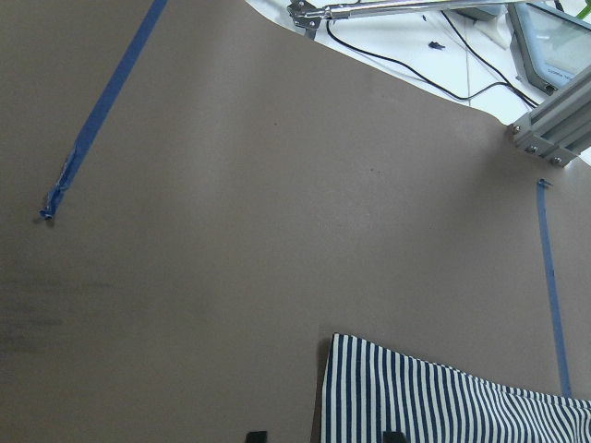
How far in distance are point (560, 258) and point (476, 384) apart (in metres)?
0.172

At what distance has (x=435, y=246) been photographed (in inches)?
14.06

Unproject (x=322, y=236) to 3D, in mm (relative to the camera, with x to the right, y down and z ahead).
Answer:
(20, 10, 322)

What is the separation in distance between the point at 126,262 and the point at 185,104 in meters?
0.134

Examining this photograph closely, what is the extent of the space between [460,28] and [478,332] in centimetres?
58.9

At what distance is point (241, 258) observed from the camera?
0.957 feet

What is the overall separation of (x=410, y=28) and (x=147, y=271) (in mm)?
597

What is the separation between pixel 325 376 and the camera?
0.277 m

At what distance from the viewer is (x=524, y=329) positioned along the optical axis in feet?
1.156

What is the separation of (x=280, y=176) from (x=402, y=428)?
195 millimetres

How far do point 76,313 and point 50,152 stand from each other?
4.24 inches

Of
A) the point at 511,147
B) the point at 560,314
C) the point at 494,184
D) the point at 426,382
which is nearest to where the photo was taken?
the point at 426,382

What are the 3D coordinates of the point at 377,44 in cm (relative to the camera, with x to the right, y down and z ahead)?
(11.8, -26.1, 62.6)

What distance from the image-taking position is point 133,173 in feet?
0.953

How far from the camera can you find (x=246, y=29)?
388 mm

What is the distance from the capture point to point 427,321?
1.057 ft

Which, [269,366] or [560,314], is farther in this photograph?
[560,314]

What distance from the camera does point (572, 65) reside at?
0.768 meters

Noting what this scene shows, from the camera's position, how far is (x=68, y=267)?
25.1cm

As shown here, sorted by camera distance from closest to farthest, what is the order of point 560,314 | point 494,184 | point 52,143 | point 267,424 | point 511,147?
1. point 267,424
2. point 52,143
3. point 560,314
4. point 494,184
5. point 511,147

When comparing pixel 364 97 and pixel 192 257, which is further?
pixel 364 97

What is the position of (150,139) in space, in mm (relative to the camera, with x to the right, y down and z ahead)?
(-104, -60, 306)

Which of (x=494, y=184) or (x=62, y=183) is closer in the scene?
(x=62, y=183)
